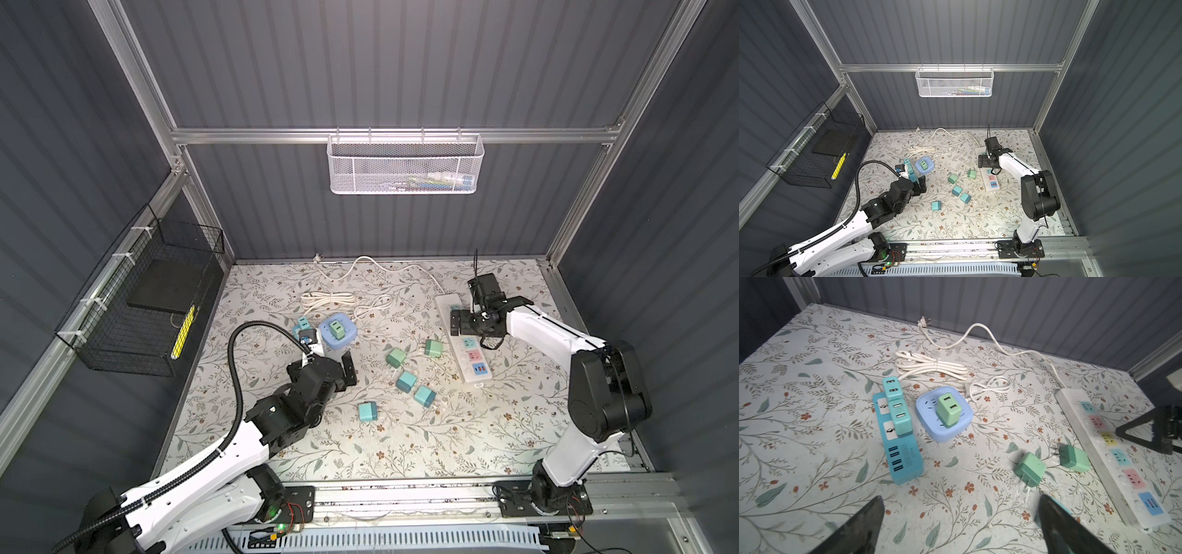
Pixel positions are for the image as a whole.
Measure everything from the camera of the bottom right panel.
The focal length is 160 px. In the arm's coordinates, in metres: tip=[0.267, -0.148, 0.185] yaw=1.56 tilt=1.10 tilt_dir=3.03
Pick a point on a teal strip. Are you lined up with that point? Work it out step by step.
Teal strip: at (904, 461)
Spot straight below the gripper: (936, 523)
Error right in the image ≈ -0.058 m
Error up in the image ≈ 0.073 m
Image right, in the arm's axes = (cos(yaw), sin(yaw)) = (cos(1.56), sin(1.56)) = (0.011, 1.000)
Image up, in the arm's axes = (-sin(yaw), cos(yaw)) = (-1.000, 0.011)
Move = error right · image right + error up · image up = -0.058 · (0.011, 1.000) + 0.073 · (-1.000, 0.011) = (-0.074, -0.057) m
Goal = tip + move = (0.267, -0.148) + (-0.074, -0.057) = (0.193, -0.205) m
Length of the move = √((-0.074)² + (-0.057)²) = 0.093 m
Lined up (within 0.02 m)? 0.093 ≥ 0.02, so no
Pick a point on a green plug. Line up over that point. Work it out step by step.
Green plug: at (948, 411)
Spot straight below the gripper: (936, 523)
Error right in the image ≈ 0.002 m
Error up in the image ≈ 0.140 m
Image right, in the arm's axes = (cos(yaw), sin(yaw)) = (cos(1.56), sin(1.56)) = (0.011, 1.000)
Image up, in the arm's axes = (-sin(yaw), cos(yaw)) = (-1.000, 0.011)
Move = error right · image right + error up · image up = 0.002 · (0.011, 1.000) + 0.140 · (-1.000, 0.011) = (-0.140, 0.004) m
Goal = tip + move = (0.267, -0.148) + (-0.140, 0.004) = (0.127, -0.144) m
Length of the move = √((-0.140)² + 0.004²) = 0.140 m
Lined up to begin with (within 0.02 m)? 0.140 ≥ 0.02, so no
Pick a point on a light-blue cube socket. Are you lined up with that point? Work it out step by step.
Light-blue cube socket: at (930, 430)
Spot straight below the gripper: (936, 523)
Error right in the image ≈ -0.022 m
Error up in the image ≈ 0.133 m
Image right, in the arm's axes = (cos(yaw), sin(yaw)) = (cos(1.56), sin(1.56)) = (0.011, 1.000)
Image up, in the arm's axes = (-sin(yaw), cos(yaw)) = (-1.000, 0.011)
Move = error right · image right + error up · image up = -0.022 · (0.011, 1.000) + 0.133 · (-1.000, 0.011) = (-0.133, -0.021) m
Goal = tip + move = (0.267, -0.148) + (-0.133, -0.021) = (0.134, -0.169) m
Length of the move = √((-0.133)² + (-0.021)²) = 0.135 m
Lined up (within 0.02 m)? 0.135 ≥ 0.02, so no
